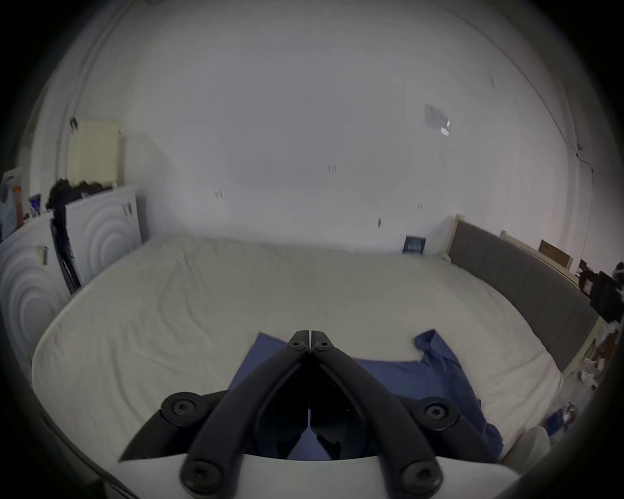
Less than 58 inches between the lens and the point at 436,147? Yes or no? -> Yes
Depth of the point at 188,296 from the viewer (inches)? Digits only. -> 19.6
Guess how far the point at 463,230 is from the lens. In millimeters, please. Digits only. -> 962
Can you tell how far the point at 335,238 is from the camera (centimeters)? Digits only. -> 111.5
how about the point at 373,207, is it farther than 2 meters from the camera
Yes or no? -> No
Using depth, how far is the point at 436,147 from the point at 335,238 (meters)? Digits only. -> 0.935
